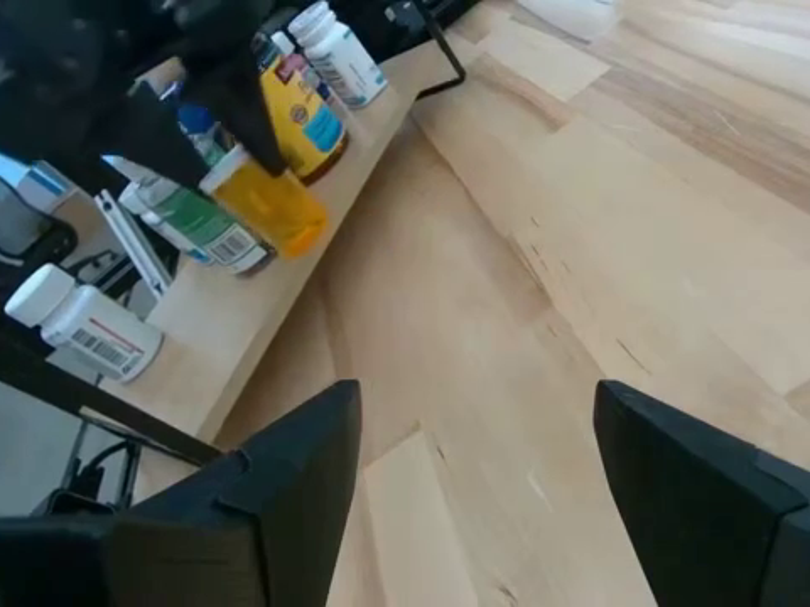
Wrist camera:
Q: open gripper how much for the round white cap at [49, 285] (millimetres)?
A: 28 millimeters
Q: Would you mind estimating how wide the white bottle at [86, 326] is (millimetres)?
A: 42 millimeters
Q: The round white cap at [49, 285] is how far from the white bottle at [86, 326] (millimetres)?
A: 36 millimeters
